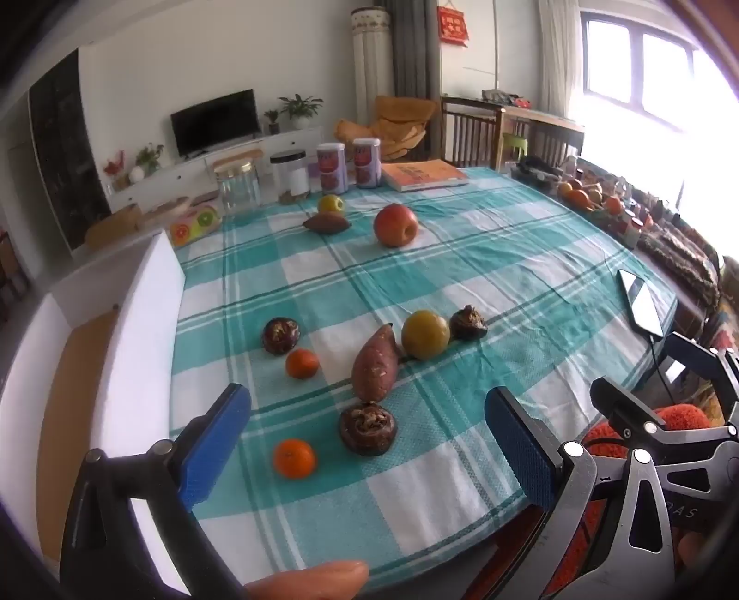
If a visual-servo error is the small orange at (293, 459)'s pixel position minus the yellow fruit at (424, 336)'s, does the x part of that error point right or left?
left
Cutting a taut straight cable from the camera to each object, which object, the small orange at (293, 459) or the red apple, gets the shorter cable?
the small orange
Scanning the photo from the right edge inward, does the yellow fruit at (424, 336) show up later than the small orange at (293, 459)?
no
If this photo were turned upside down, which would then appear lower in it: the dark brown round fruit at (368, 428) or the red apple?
the red apple
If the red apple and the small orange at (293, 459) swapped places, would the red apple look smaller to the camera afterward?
no
